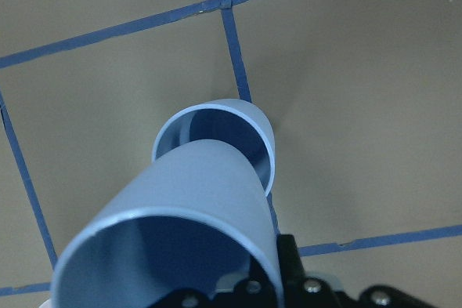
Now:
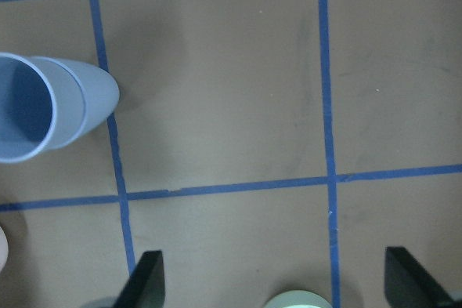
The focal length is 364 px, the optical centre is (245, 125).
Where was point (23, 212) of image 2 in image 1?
hidden
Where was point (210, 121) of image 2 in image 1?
[386, 151]
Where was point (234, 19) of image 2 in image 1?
[414, 16]
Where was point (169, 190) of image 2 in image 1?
[337, 242]
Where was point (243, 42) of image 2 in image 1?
[428, 44]
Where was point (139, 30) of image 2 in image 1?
[287, 47]
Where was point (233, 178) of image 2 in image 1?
[422, 222]
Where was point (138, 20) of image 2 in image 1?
[286, 35]
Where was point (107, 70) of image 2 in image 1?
[250, 100]
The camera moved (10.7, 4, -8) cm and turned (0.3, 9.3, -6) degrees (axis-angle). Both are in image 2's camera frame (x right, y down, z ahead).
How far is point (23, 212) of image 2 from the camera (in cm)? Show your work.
In image 1: hidden, so can't triangulate
Estimated depth ~ 43.5 cm
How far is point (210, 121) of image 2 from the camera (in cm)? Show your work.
In image 1: (386, 151)
Lens distortion: small
Without the rotation = (386, 151) rotated by (-0.3, -9.3, 6) degrees = (318, 163)
Shift in x = 318 - 210 = 108 px
Pixels from centre = 318 - 245 = 73 px
Depth = (focal length * move right - pixels from centre * move ahead) / shift = (364 * 10.7 - 73 * (-8)) / 108 = (3894.8 - (-584)) / 108 = 4478.8 / 108 = 41.5 cm
